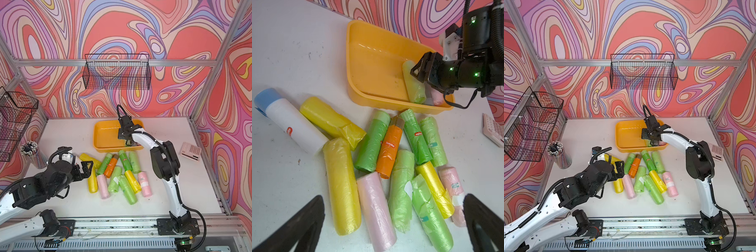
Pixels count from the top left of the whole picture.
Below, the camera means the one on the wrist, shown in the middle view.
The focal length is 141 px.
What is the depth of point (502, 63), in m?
0.232
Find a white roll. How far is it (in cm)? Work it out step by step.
Position in the image: (292, 124)
Edge pixels: (259, 93), (321, 148)
Size in the image = sqrt((321 - 259)**2 + (148 - 93)**2) = 83 px
Real size ~ 14.8 cm
Distance = focal length * real size / size in the image = 141 * 14.8 / 83 = 25.1 cm
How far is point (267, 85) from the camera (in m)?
0.306
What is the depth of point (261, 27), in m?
0.347
